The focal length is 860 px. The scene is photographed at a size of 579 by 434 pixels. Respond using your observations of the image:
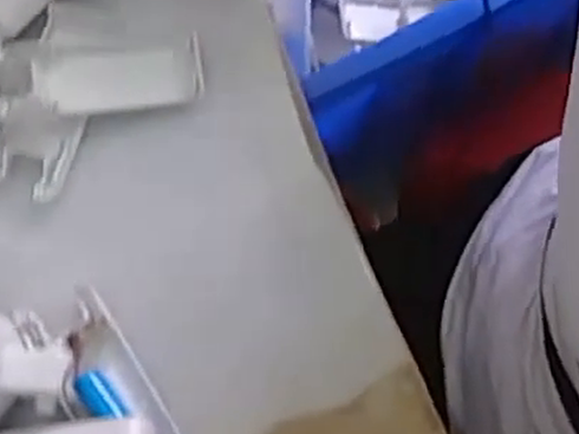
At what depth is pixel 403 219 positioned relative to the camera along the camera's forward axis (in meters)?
0.702

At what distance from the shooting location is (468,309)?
53.1 cm

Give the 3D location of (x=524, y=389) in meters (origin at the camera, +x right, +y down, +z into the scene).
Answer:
(0.128, 0.094, 0.467)

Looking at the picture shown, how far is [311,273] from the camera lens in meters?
0.441

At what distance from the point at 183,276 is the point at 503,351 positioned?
0.609 ft

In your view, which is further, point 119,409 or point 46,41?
point 46,41

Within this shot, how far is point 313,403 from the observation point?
0.417 m

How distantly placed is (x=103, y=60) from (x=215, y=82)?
2.38 inches

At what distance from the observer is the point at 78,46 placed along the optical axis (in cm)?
46.0

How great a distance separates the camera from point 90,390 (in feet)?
1.344

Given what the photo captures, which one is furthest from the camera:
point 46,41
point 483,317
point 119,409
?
point 483,317

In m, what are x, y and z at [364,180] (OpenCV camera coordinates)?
(0.061, -0.030, 0.696)

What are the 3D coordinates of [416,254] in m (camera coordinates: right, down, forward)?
(0.105, 0.031, 0.705)

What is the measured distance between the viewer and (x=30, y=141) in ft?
1.466

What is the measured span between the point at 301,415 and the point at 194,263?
0.092m

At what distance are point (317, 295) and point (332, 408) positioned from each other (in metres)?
0.057

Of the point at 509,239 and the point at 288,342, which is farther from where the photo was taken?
the point at 509,239

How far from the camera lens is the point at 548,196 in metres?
0.523

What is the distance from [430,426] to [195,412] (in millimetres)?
112

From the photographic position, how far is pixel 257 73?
1.519 ft

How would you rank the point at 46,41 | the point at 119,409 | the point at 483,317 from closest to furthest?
the point at 119,409
the point at 46,41
the point at 483,317

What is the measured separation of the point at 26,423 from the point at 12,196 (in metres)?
0.112
